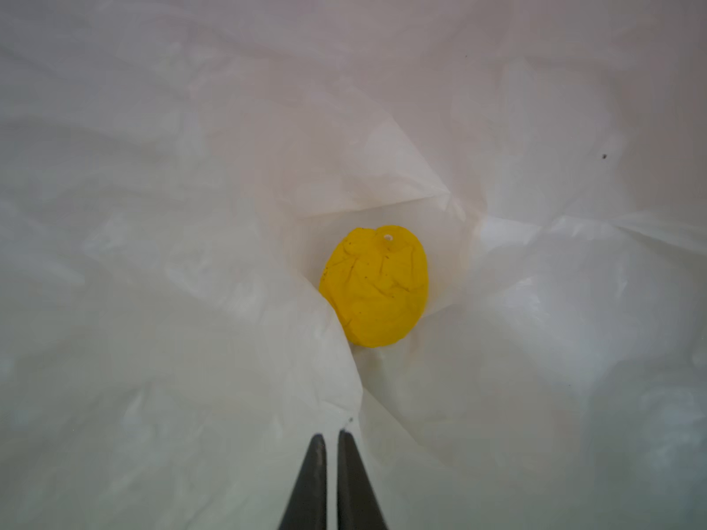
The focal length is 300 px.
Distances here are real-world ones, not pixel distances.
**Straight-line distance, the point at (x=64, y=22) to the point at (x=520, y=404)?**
The distance is about 51.0 centimetres.

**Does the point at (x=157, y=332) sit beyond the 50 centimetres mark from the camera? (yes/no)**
no

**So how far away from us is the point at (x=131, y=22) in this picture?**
29.0 centimetres or so.

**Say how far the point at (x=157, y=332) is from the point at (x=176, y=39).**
I get 27.7 centimetres.

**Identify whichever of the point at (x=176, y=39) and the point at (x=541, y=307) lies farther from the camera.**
The point at (x=176, y=39) is further away.

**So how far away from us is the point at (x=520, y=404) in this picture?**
Looks like 20.8 centimetres.

